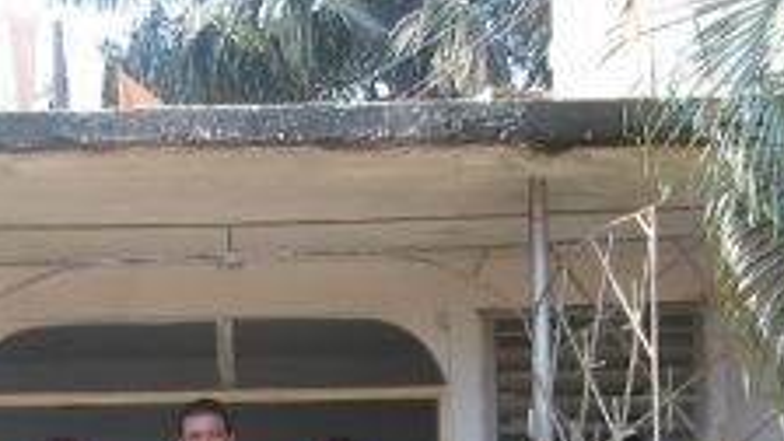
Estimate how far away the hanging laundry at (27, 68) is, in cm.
744.1
